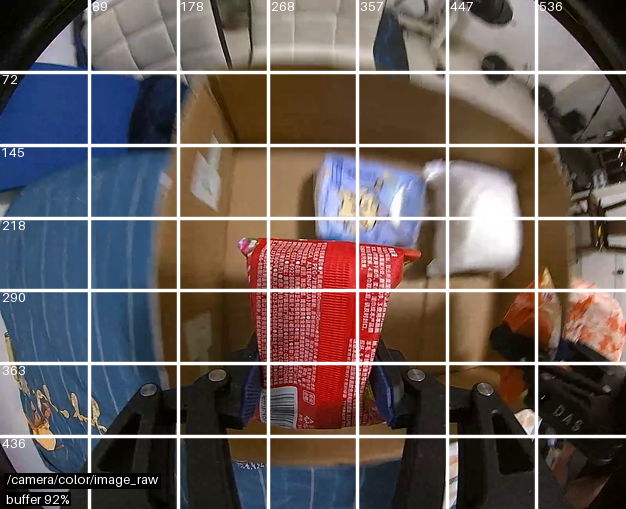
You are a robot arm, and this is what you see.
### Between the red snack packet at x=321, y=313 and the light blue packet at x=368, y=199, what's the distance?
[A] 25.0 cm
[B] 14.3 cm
B

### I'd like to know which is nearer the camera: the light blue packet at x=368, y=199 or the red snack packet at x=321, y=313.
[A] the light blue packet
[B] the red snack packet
B

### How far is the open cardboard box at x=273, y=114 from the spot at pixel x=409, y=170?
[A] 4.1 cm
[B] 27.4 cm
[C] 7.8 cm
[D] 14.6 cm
D

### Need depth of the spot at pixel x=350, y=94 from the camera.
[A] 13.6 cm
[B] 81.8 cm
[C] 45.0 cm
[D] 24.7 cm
A

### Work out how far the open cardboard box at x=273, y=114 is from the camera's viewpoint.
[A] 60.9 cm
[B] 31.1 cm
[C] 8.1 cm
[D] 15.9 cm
D

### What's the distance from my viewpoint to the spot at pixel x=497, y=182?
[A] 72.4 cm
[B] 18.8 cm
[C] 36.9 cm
B

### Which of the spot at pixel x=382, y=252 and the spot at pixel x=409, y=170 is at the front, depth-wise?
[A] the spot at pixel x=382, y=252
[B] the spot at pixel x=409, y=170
A

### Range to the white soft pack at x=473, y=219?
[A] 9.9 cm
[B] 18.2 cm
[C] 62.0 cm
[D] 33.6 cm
B

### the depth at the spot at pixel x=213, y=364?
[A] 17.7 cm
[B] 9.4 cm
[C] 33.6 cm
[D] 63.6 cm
A

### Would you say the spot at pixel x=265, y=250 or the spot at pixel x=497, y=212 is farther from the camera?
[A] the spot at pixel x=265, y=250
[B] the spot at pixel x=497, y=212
B

